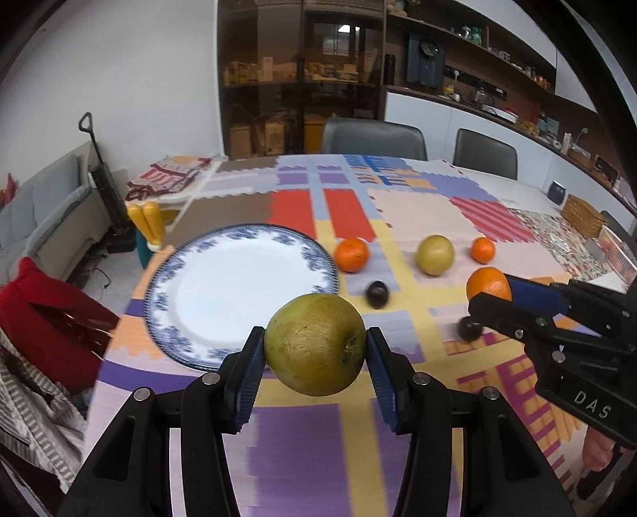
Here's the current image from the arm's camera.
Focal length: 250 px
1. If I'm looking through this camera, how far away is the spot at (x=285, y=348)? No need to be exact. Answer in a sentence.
The camera is 10 cm from the spot at (x=285, y=348).
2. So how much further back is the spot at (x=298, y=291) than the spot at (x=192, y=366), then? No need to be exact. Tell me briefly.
Estimated 8 cm.
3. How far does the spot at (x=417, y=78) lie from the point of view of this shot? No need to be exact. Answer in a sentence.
I'd estimate 109 cm.
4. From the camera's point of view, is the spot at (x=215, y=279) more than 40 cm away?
No.
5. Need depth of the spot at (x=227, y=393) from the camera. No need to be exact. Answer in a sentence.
I'd estimate 7 cm.
